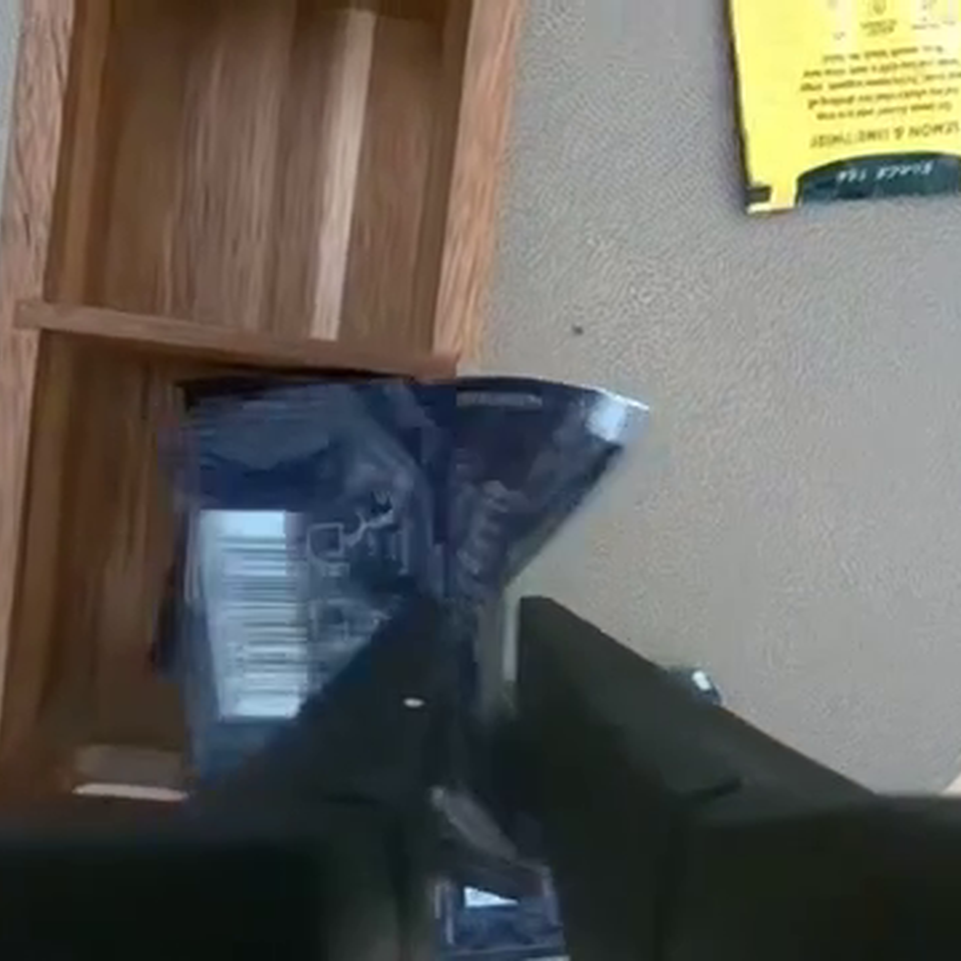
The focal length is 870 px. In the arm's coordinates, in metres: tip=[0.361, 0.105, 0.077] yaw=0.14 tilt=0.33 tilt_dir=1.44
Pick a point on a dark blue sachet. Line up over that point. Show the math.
Dark blue sachet: pixel (359, 545)
Where the gripper would land: (419, 551)
Gap right in the image ≈ -0.017 m
Gap up in the image ≈ 0.010 m
Image right, in the arm's axes = (cos(yaw), sin(yaw)) = (cos(0.14), sin(0.14)) = (0.990, 0.140)
Image up, in the arm's axes = (-sin(yaw), cos(yaw)) = (-0.140, 0.990)
Move = gap right * image right + gap up * image up = -0.017 * (0.990, 0.140) + 0.010 * (-0.140, 0.990) = (-0.018, 0.008) m
New position = tip + move = (0.361, 0.105) + (-0.018, 0.008) = (0.343, 0.113) m
Length of the move = sqrt((-0.018)^2 + 0.008^2) = 0.01970 m
Lined up to begin with (within 0.02 m)? 0.01970 < 0.02, so yes
